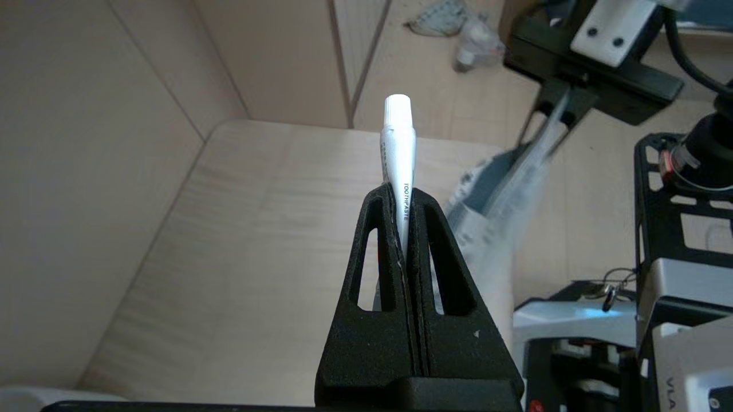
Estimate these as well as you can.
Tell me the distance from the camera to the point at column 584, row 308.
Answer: Around 79.3 cm.
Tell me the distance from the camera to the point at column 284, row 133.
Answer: Around 44.4 cm.
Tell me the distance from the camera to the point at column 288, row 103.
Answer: Around 42.3 cm.
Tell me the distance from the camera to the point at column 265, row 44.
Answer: Around 36.2 cm.
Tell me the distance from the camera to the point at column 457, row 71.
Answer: Around 156.4 cm.
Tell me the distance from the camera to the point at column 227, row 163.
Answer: Around 42.9 cm.
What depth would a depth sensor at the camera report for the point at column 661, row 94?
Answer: Around 22.0 cm.
